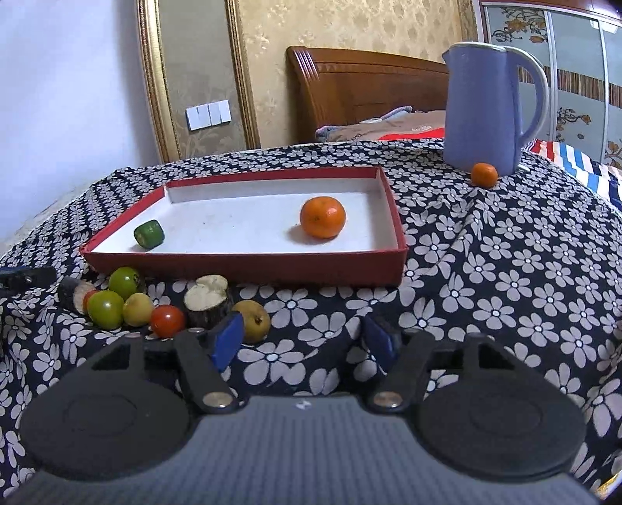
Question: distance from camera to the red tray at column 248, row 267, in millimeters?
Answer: The red tray at column 248, row 267 sits about 216 millimeters away.

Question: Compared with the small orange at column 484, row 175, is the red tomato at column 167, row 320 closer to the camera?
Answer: yes

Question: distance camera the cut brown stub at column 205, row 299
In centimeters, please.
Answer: Around 18.7 centimeters.

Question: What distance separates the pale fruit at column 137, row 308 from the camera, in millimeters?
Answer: 199 millimeters, roughly.

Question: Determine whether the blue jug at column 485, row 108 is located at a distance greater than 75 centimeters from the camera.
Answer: no

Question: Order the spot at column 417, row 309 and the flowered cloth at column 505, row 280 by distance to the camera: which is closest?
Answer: the spot at column 417, row 309

